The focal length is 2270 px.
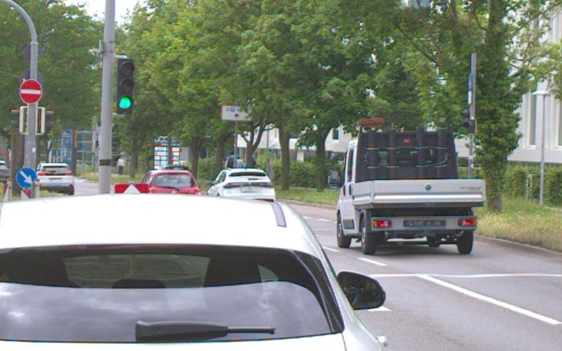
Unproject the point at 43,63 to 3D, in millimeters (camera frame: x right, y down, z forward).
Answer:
(-6399, -3000, 60931)

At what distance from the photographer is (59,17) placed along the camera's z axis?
201ft

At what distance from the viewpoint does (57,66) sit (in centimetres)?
6063

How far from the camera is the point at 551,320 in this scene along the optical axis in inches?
946

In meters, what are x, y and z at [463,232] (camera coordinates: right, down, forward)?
(3.25, 1.00, 40.60)

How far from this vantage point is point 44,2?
62217mm

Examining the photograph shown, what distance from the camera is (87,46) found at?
61628 mm

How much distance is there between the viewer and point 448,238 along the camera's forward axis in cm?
4046

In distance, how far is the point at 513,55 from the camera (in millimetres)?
61373

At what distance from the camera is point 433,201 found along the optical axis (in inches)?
1585

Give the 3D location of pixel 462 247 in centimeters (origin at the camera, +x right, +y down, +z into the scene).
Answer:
(323, 126, 4046)

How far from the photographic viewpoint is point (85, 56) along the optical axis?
60787 millimetres
